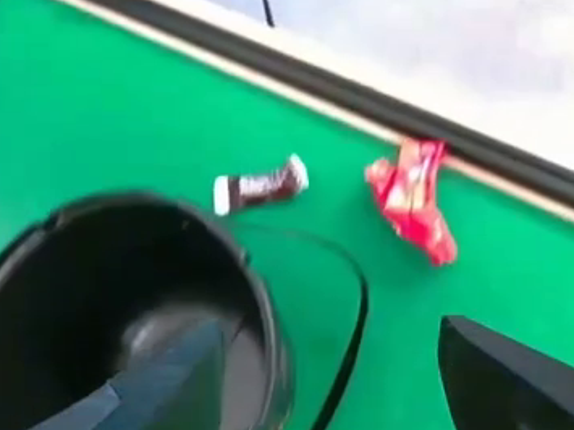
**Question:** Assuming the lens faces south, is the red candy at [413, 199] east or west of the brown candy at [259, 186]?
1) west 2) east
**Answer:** 1

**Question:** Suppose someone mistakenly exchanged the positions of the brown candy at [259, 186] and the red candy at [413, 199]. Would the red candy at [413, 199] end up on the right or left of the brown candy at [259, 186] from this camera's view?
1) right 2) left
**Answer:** 2

